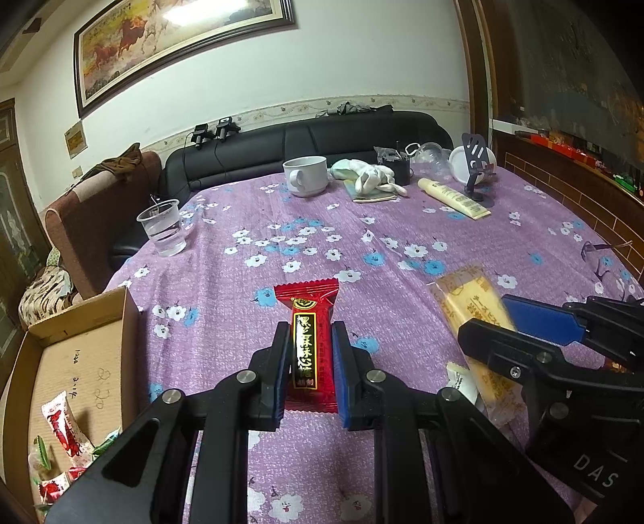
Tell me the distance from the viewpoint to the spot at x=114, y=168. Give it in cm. I'd estimate 100.5 cm.
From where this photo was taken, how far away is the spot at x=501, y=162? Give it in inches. Roughly 40.6 in from the viewpoint.
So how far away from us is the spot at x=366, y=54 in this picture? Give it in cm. It's roughly 117.3 cm from the lens.
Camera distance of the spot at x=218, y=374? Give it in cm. The spot at x=218, y=374 sits about 17.4 cm away.
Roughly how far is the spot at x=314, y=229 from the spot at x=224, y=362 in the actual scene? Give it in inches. Roughly 8.7 in.
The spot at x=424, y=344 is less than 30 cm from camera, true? yes
